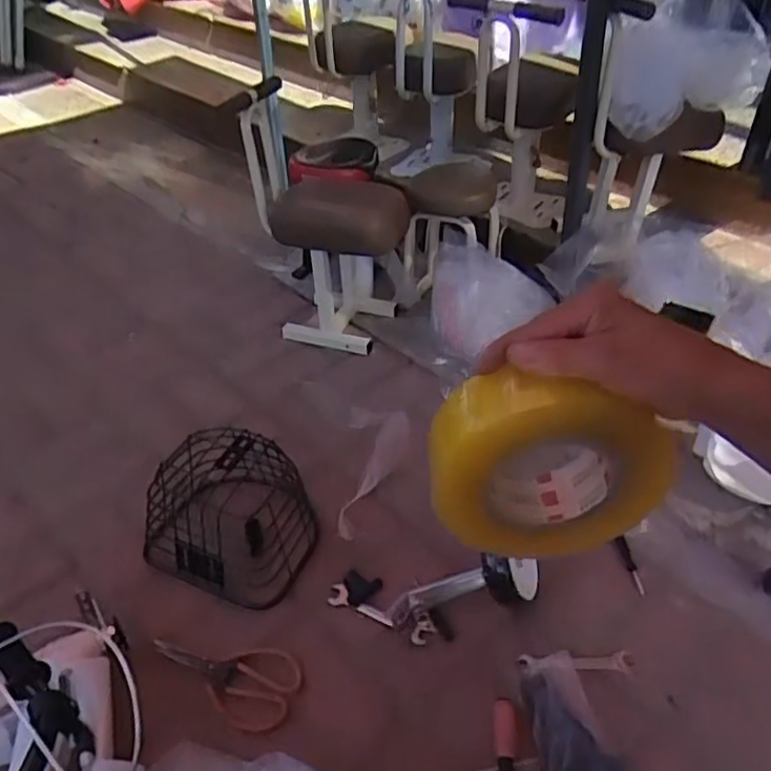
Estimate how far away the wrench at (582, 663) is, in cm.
86.1
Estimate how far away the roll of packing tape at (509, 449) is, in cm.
43.4
